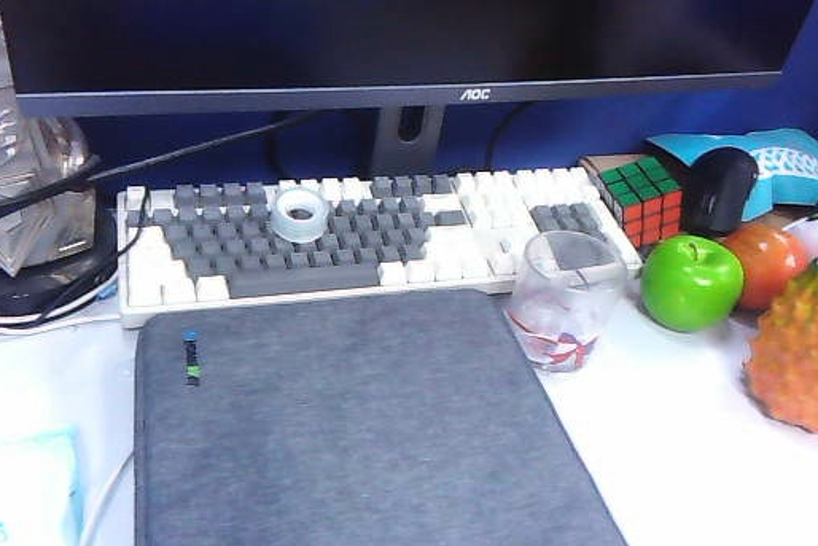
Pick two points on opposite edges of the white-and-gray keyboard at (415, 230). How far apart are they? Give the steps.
True size ≈ 42.5 cm
Edges: (122, 258), (608, 212)
Size in pixels = √((608 - 122)² + (258 - 212)²) = 488 px
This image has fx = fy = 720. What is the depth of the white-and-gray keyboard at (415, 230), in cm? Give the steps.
Distance from the camera = focal length × true size / size in pixels = 720 × 42.5 / 488 = 62.7 cm
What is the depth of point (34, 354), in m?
0.512
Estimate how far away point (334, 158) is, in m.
0.696
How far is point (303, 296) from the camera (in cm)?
55.1
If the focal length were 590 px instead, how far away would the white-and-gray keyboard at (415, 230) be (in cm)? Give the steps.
Distance from the camera = focal length × true size / size in pixels = 590 × 42.5 / 488 = 51.4 cm
